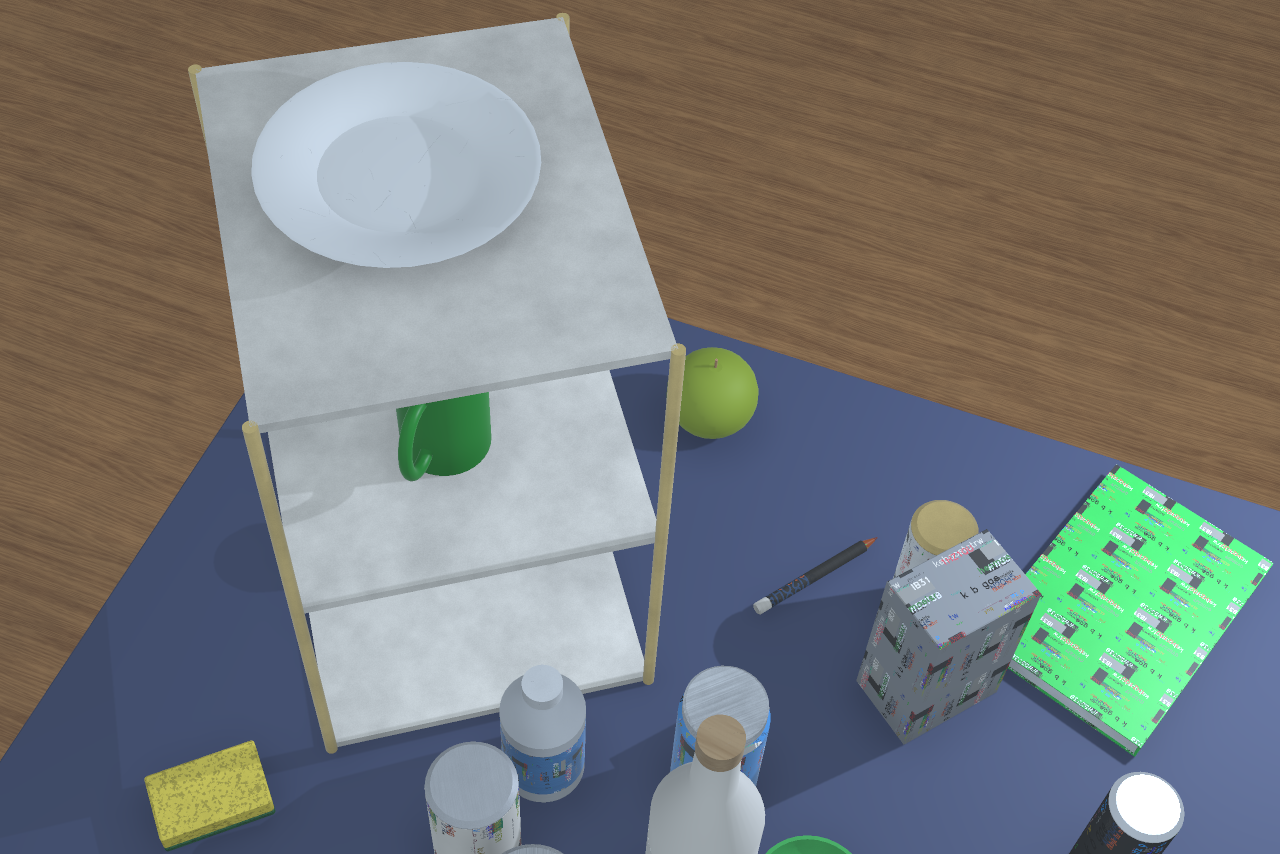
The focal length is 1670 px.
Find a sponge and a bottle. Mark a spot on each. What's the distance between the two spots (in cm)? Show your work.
Sponge: at (209, 795), depth ~ 126.7 cm
Bottle: at (544, 733), depth ~ 121.8 cm
Difference in the image plane ~ 26.3 cm
Depth difference = 126.7 - 121.8 = 4.9 cm
Straight-line distance = sqrt(difference in the image plane**2 + depth difference**2) = sqrt(26.3**2 + 4.9**2) = 26.8 cm
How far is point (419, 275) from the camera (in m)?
1.044
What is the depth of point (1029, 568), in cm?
144.3
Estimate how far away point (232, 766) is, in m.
1.281
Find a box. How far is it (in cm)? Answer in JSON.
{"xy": [946, 635], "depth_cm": 121.8}
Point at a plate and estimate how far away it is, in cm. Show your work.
Location: (396, 164)
Opposite edges: (252, 165), (540, 165)
Size in pixels = 540 - 252 = 288 px
Real size ~ 18.5 cm
Distance = focal length * real size / size in pixels = 1670 * 18.5 / 288 = 107.3 cm
